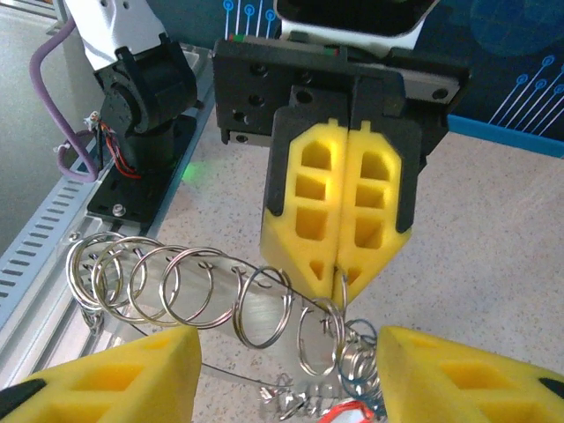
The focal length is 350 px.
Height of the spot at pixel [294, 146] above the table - 25.3 cm
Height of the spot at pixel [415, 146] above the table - 25.9 cm
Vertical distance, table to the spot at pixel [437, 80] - 26.8 cm
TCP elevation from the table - 23.5 cm
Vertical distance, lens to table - 32.7 cm
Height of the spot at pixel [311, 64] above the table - 26.9 cm
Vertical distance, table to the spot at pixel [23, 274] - 0.0 cm
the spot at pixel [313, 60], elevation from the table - 26.9 cm
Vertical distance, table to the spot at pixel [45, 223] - 0.0 cm
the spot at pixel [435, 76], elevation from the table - 26.9 cm
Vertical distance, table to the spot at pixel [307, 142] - 25.5 cm
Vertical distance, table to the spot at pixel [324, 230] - 23.9 cm
